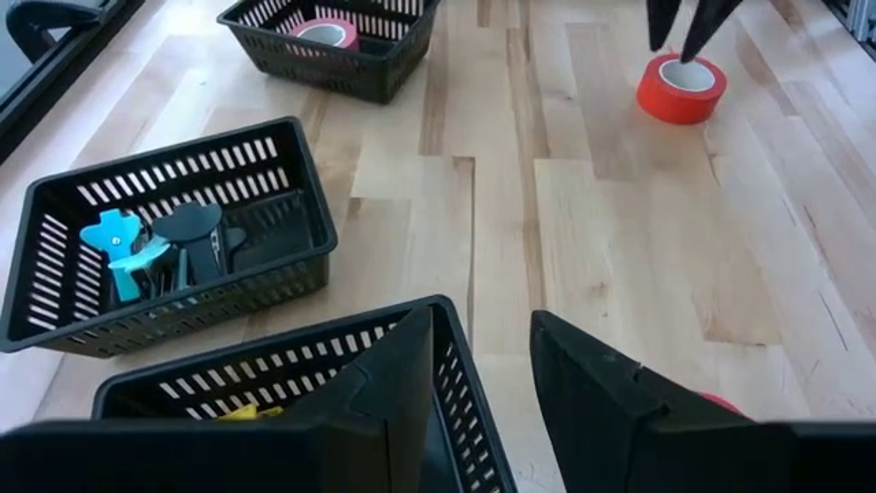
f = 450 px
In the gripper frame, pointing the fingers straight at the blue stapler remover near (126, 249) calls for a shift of 7.4 in left and 1.1 in down.
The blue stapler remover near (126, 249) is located 9.3 in from the end effector's fingertips.
